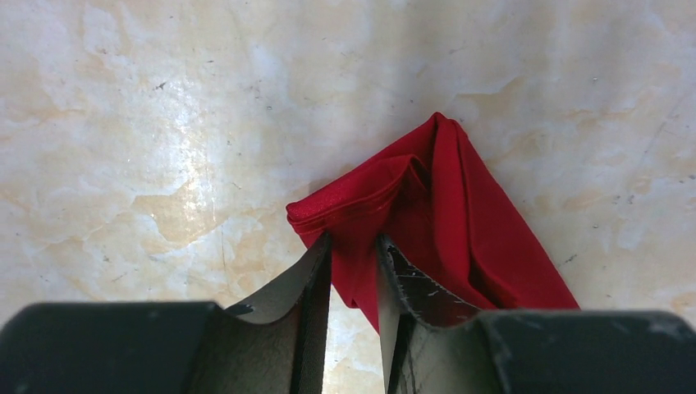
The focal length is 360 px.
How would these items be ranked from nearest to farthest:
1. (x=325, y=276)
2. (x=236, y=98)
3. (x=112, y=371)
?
(x=112, y=371) < (x=325, y=276) < (x=236, y=98)

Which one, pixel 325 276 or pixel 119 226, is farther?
pixel 119 226

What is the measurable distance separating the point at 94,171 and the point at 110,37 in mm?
57

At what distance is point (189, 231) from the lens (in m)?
0.17

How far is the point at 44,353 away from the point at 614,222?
20.7cm

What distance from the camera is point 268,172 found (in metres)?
0.16

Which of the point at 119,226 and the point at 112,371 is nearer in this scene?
the point at 112,371

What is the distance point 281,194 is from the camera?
0.16m

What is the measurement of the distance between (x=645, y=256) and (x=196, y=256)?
223mm

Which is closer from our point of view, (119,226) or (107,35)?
(107,35)

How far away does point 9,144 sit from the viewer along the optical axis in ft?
0.49

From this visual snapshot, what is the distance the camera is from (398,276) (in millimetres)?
97

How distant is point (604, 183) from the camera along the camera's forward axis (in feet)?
0.54

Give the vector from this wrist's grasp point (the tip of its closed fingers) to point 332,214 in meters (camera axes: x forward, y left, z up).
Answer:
(0.002, 0.009, 0.012)

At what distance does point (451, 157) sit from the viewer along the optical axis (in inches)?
5.78

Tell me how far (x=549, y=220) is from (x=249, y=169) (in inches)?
5.61

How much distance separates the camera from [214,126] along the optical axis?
0.492 feet

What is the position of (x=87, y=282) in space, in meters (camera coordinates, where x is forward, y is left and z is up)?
(0.174, 0.132, -0.043)

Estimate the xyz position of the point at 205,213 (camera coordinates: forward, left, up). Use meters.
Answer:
(0.163, 0.069, -0.008)

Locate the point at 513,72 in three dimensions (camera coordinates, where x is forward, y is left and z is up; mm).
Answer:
(145, -66, 51)

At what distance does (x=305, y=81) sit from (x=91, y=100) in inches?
3.51

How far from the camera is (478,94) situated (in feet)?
0.49

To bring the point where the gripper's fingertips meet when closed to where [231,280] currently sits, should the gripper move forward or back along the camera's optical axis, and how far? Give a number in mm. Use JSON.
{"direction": "forward", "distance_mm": 27}

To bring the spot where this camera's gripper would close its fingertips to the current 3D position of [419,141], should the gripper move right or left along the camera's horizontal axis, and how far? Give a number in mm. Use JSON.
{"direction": "right", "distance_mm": 28}

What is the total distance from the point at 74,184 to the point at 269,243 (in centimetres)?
9.0

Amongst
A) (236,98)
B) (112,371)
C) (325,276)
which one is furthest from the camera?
(236,98)

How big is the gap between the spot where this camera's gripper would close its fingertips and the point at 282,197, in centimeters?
4.0
